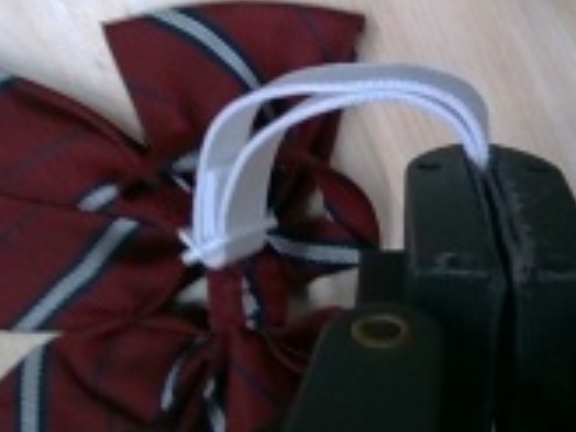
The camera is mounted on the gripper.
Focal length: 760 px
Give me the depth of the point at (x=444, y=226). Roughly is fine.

Depth: 9 cm.

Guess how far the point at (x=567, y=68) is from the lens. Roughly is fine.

Roughly 17 cm.

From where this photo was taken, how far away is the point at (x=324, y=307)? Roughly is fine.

The camera is 18 cm from the point at (x=324, y=307).

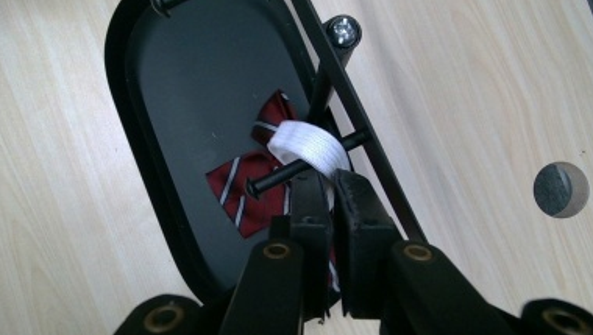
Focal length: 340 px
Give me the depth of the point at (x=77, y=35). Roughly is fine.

Depth: 29 cm.

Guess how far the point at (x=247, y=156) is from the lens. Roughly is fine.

Roughly 28 cm.

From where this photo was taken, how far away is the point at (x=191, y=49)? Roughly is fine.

The camera is 29 cm from the point at (x=191, y=49).

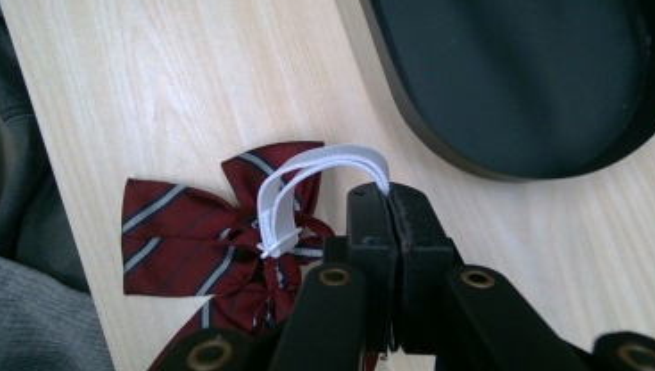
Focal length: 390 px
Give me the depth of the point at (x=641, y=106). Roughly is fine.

Depth: 21 cm.

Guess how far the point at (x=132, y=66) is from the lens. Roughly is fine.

Roughly 23 cm.

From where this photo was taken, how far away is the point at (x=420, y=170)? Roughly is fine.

The camera is 22 cm from the point at (x=420, y=170).

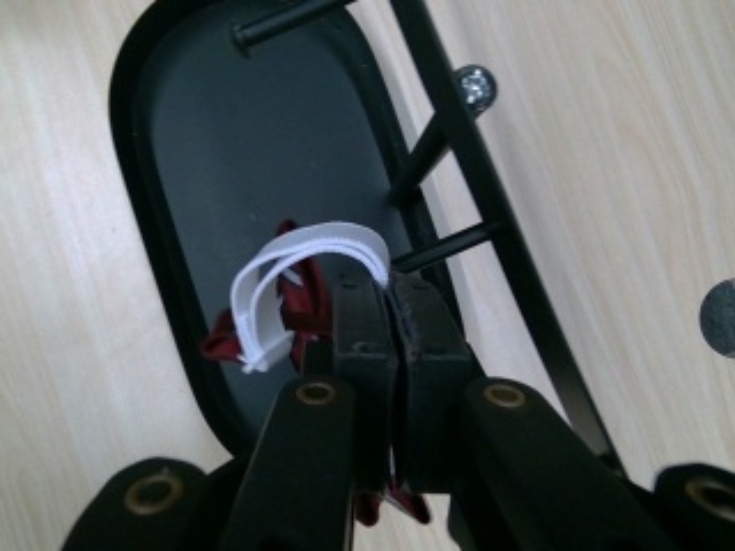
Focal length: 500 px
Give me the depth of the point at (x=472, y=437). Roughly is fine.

Depth: 7 cm.

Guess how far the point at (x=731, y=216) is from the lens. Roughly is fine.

Roughly 32 cm.

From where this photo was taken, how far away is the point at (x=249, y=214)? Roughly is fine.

The camera is 29 cm from the point at (x=249, y=214).

